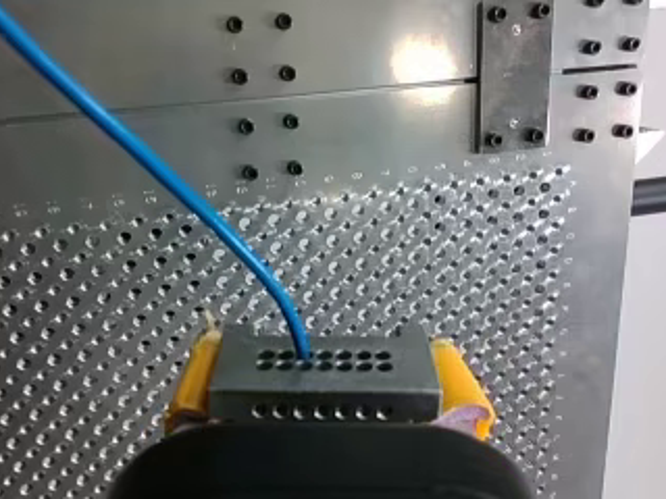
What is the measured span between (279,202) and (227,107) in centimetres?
7.1

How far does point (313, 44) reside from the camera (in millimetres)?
401

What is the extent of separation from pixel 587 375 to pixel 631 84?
233 millimetres

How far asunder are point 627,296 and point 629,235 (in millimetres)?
49

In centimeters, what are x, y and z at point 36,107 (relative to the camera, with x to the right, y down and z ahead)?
(-17.9, -8.6, 37.8)

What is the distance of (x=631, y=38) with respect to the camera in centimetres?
44.2

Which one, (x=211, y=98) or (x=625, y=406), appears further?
(x=625, y=406)

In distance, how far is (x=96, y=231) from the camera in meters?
0.408

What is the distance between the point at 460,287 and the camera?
18.73 inches

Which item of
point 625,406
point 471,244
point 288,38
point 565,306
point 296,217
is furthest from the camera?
point 625,406

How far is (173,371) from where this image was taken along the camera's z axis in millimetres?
449

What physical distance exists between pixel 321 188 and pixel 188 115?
0.326 feet

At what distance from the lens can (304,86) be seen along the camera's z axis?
40.7 centimetres

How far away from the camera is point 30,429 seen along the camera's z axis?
1.446 feet

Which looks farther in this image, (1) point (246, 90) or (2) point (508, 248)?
(2) point (508, 248)

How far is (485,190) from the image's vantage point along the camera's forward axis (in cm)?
45.6

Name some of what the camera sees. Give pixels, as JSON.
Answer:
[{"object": "connector", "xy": [321, 381]}, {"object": "blue cable", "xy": [144, 156]}]

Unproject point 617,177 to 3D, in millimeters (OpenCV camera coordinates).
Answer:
(210, -53, 474)
